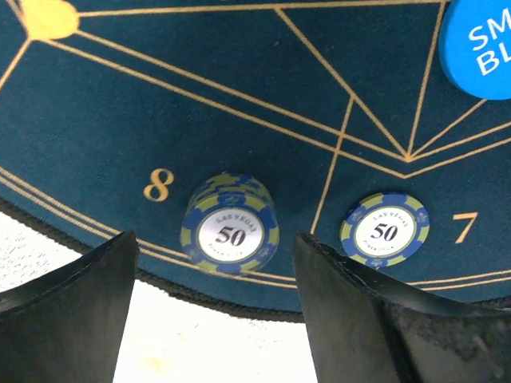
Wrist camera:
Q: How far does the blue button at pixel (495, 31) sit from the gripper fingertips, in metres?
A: 0.128
